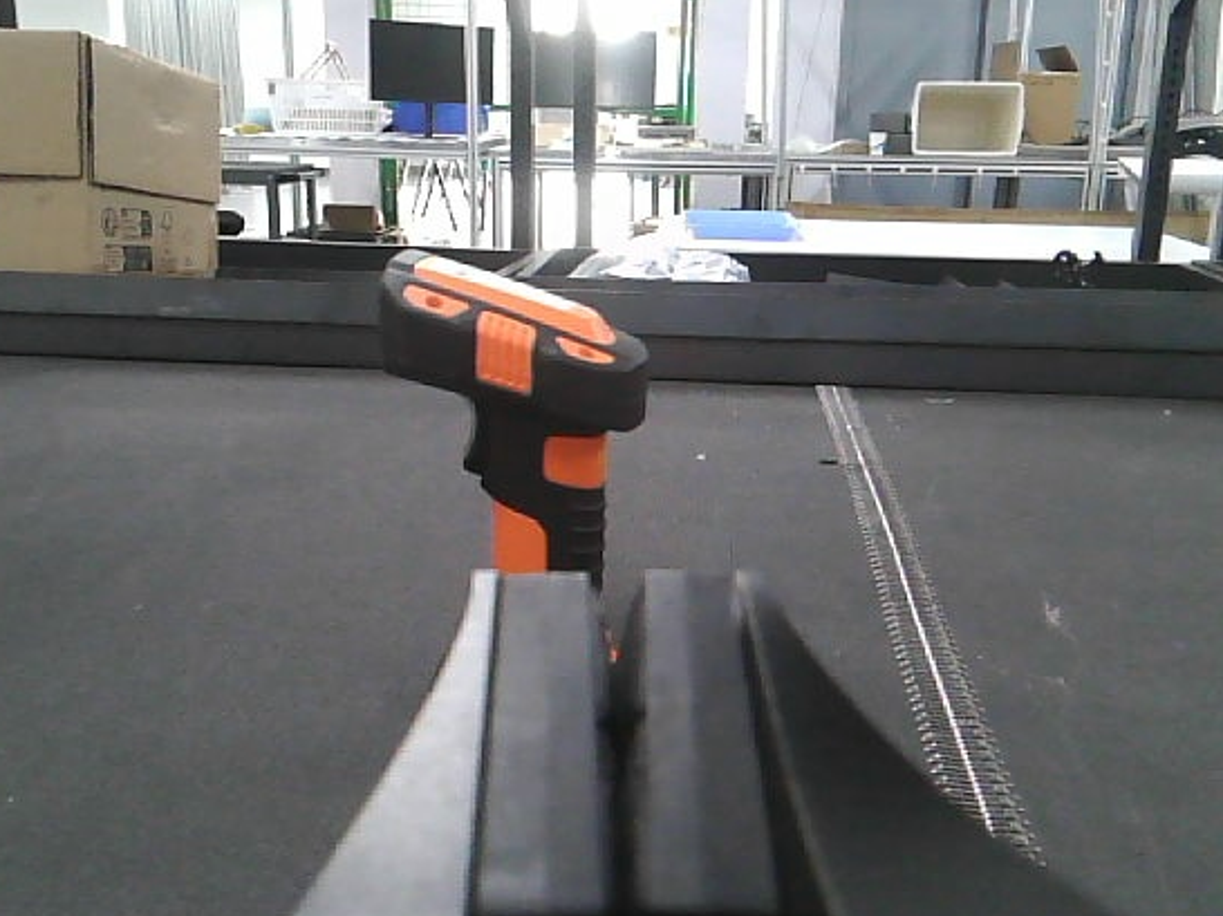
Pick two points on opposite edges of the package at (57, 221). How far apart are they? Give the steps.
Actual span ≈ 8.5 cm
Edge pixels: (56, 272), (59, 180)
Span in pixels = √((59 − 56)² + (272 − 180)²) = 92 px
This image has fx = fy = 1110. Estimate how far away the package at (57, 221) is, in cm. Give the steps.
Distance = focal length × actual span / span in pixels = 1110 × 8.5 / 92 = 102.6 cm
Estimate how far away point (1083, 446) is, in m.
0.800
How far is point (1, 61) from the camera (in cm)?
99.0
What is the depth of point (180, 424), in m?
0.825
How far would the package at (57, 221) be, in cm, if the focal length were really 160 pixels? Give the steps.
Distance = focal length × actual span / span in pixels = 160 × 8.5 / 92 = 14.8 cm
